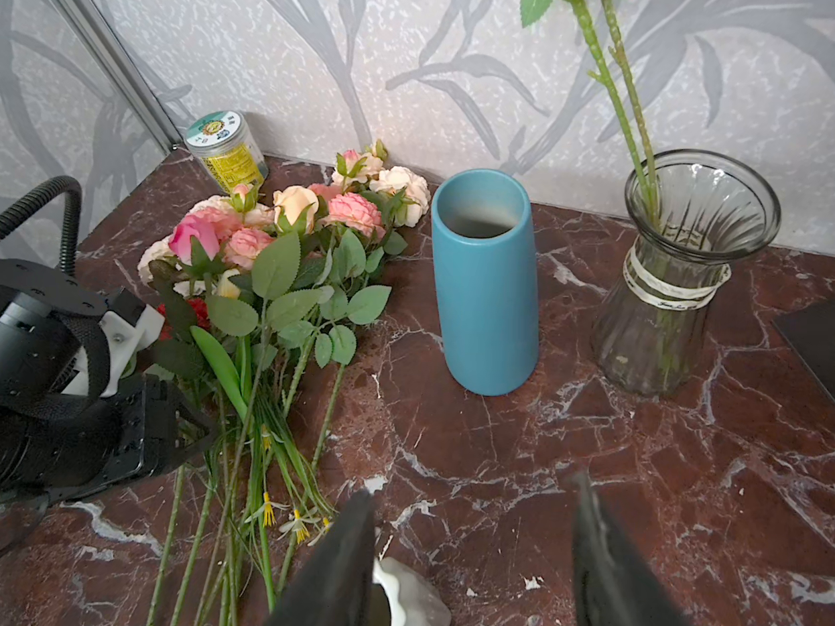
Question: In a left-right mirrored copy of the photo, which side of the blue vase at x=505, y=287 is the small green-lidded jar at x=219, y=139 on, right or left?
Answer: right

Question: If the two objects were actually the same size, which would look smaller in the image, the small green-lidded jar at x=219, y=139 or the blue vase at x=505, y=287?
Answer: the small green-lidded jar

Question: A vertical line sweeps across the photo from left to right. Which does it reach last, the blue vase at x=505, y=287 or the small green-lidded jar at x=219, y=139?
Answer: the blue vase

